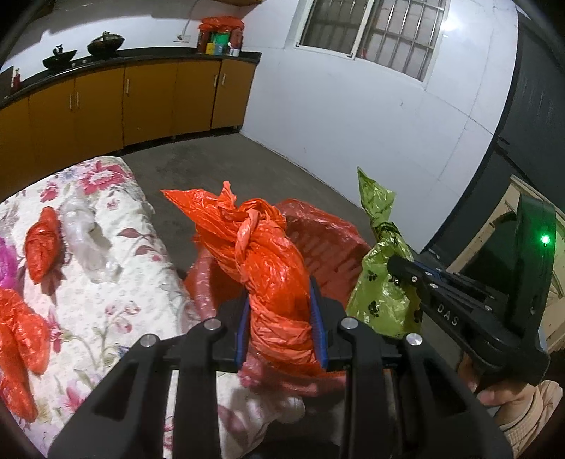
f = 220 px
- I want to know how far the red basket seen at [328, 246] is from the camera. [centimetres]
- Its depth is about 37.9 cm.
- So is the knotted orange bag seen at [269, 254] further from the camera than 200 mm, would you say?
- no
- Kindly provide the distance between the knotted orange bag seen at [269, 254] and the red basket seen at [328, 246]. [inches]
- I'd say 11.3 in.
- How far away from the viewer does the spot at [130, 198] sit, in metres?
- It's about 0.290 m away.
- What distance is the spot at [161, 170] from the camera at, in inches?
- Maybe 49.1 in.
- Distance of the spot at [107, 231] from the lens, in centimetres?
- 22.4 cm, roughly.
